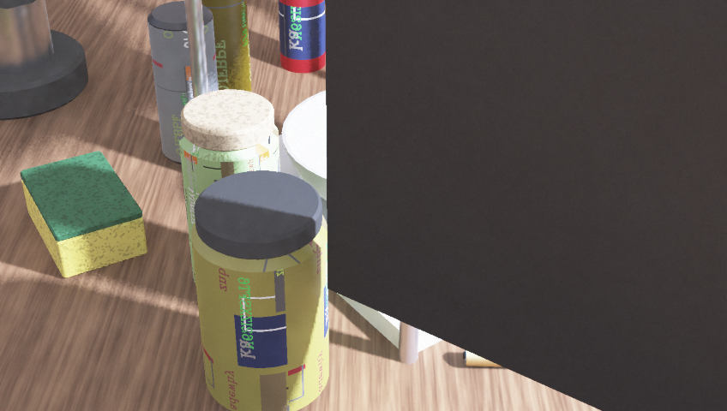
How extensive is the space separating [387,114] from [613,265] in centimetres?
13.1

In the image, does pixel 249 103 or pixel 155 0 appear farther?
pixel 155 0

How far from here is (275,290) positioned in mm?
574

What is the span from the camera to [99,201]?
2.500 feet

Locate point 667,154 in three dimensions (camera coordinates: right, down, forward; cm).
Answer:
(12.7, -2.1, 42.3)

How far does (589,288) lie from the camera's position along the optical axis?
1.572 feet

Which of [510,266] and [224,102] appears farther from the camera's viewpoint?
[224,102]

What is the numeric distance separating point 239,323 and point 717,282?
27.3 centimetres

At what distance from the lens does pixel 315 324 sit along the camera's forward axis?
0.61 metres

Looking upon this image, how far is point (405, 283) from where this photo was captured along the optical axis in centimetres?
55.0

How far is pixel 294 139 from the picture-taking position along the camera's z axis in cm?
80.7

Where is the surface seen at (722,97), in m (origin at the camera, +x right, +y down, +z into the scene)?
(0.141, -0.043, 0.397)

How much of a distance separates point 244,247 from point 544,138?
18.8 centimetres

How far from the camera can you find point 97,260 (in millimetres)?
754

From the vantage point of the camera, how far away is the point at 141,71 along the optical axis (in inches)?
40.55

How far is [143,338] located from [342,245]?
0.20 m

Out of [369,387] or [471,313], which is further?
[369,387]
